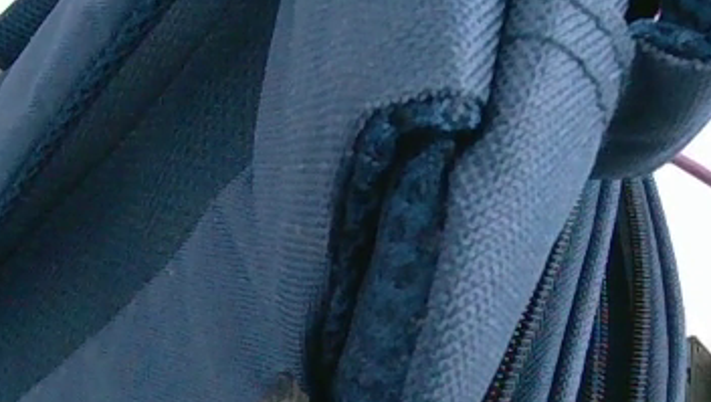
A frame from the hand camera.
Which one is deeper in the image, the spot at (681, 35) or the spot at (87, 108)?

The spot at (87, 108) is the more distant one.

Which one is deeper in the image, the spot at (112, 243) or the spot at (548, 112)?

The spot at (112, 243) is the more distant one.

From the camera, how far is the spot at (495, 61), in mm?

Its depth is about 102mm.

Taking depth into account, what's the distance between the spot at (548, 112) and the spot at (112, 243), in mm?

Somewhere around 138mm.

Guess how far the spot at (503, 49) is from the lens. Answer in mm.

102mm, roughly.

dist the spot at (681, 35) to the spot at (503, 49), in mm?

Best guess: 27mm.

